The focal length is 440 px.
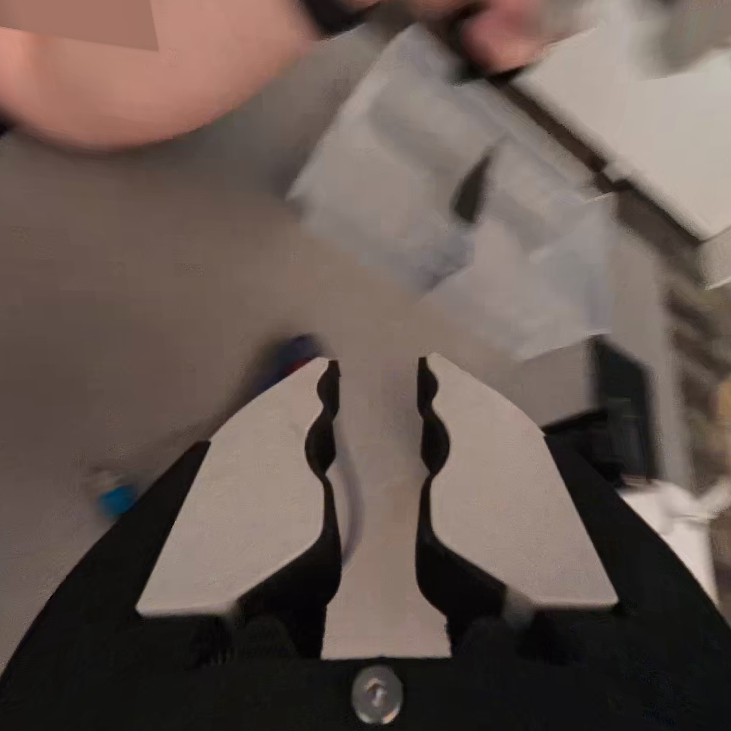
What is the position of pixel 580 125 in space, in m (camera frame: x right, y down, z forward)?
(1.301, -1.422, 2.654)

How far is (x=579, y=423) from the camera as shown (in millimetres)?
256

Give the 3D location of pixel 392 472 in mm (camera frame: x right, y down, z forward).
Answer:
(24, 88, 344)

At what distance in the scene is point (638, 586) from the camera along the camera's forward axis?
0.203 feet

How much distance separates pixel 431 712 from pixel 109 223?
1.192 feet

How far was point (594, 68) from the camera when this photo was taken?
241.7 centimetres

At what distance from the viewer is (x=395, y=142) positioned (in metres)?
0.52

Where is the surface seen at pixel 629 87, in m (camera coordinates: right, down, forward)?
(1.473, -1.521, 2.452)

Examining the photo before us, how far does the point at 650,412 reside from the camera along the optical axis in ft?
1.81

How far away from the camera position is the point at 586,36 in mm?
2319

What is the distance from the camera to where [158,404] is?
28.9cm

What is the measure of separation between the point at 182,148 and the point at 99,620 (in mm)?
406

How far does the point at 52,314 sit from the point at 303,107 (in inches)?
13.14

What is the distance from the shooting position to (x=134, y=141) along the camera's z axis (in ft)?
1.02

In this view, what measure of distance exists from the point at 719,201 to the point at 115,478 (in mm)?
3719

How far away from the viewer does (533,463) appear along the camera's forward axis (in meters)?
0.09
